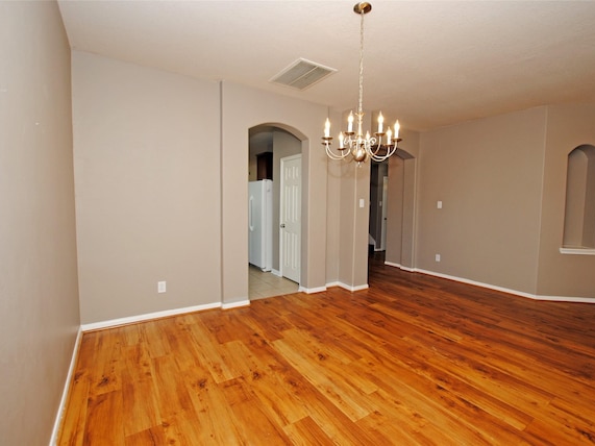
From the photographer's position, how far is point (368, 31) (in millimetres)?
2402

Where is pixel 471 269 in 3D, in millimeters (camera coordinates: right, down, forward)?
(2891, 768, 4910)

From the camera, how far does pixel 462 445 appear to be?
64.3 inches

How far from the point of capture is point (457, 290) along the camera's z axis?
4589 millimetres

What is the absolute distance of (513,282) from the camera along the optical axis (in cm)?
440

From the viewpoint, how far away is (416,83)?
341 cm

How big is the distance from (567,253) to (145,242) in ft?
17.9

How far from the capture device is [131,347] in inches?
108

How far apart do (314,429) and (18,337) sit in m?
1.51

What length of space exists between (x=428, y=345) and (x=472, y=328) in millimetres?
752

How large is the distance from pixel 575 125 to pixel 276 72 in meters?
4.08

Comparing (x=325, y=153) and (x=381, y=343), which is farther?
(x=325, y=153)

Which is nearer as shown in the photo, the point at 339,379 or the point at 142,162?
the point at 339,379

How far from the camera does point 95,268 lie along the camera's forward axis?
3.03 metres

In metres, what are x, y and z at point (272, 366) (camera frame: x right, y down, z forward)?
(-0.20, 1.15, 2.44)

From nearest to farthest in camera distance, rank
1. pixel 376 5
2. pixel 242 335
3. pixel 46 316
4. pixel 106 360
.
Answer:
pixel 46 316 < pixel 376 5 < pixel 106 360 < pixel 242 335

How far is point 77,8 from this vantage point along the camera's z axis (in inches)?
88.5

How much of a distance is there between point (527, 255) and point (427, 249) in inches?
64.7

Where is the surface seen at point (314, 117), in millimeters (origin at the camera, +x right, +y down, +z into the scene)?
(236, -1459, 4166)

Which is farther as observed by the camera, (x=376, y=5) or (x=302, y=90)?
(x=302, y=90)

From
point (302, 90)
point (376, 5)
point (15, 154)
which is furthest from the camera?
point (302, 90)

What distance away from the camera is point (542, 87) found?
337cm

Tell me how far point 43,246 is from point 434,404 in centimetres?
254
